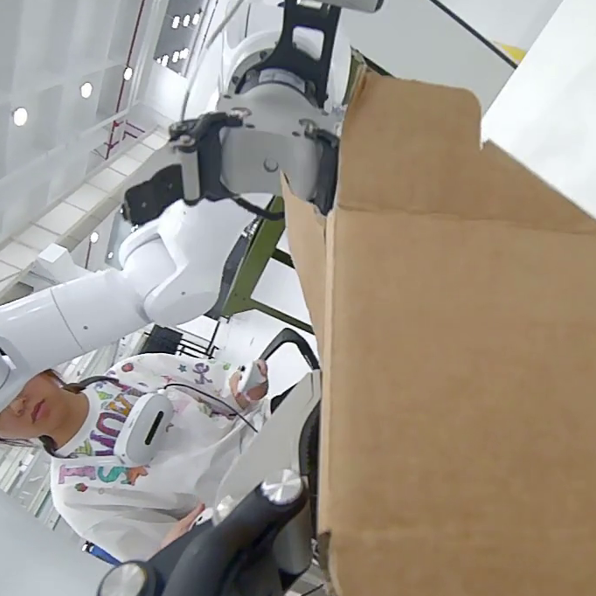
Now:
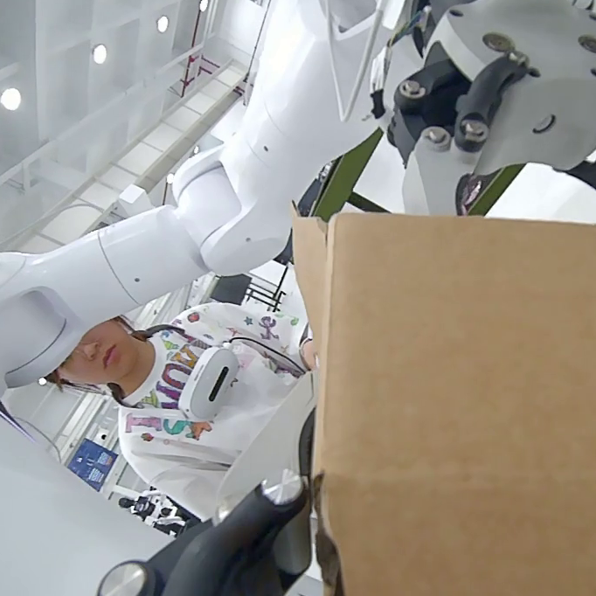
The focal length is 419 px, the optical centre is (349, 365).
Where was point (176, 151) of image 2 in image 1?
[100, 211]
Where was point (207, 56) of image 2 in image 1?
[132, 121]
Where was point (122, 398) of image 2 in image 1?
[55, 450]
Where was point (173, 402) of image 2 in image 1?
[108, 449]
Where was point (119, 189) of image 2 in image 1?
[38, 248]
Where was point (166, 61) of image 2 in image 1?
[90, 125]
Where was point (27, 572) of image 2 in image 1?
out of view
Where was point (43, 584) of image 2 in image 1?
out of view
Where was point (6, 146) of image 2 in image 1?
out of view
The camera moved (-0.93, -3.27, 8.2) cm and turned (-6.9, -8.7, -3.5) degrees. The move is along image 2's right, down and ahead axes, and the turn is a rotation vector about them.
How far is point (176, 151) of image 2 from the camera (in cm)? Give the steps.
In image 1: (100, 211)
Lens distortion: small
Corrected for the turn = (100, 211) rotated by (6.9, 8.7, 3.5) degrees = (180, 152)
Shift in x = 180 − 176 = 4 px, too small to triangulate
Depth ≈ 603.4 cm
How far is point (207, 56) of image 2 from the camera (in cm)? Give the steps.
In image 1: (132, 121)
Lens distortion: too large to triangulate
Depth ≈ 649.0 cm
